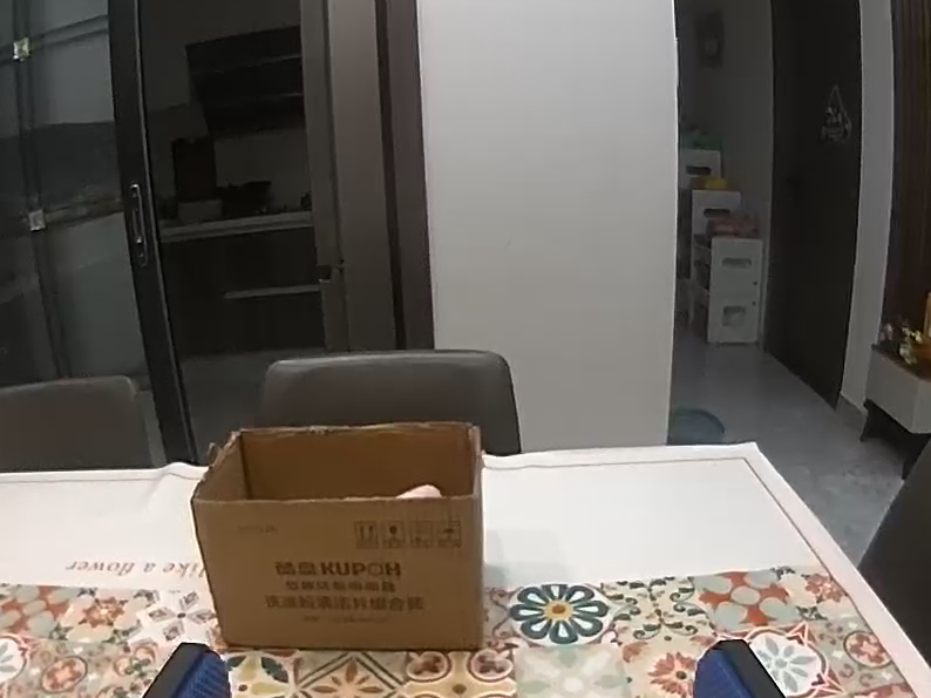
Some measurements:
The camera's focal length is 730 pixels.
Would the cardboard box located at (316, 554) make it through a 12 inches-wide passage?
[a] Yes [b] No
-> a
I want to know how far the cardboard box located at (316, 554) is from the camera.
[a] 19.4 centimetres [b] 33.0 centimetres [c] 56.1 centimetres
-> c
